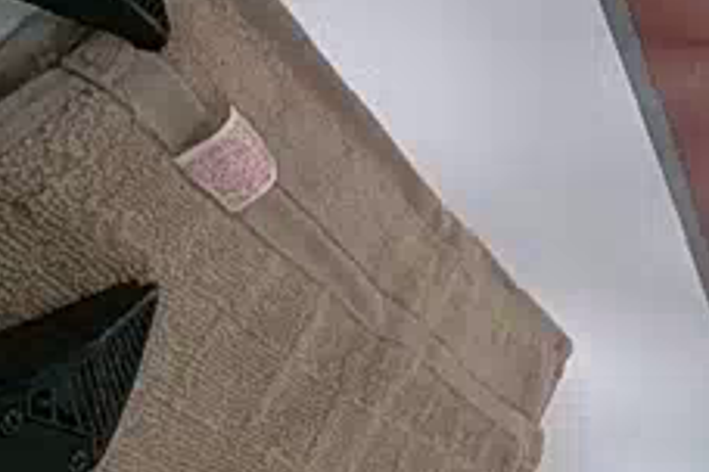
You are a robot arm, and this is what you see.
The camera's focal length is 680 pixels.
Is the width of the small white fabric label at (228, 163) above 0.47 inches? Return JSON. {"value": true}
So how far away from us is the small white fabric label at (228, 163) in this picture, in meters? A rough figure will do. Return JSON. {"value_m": 0.21}
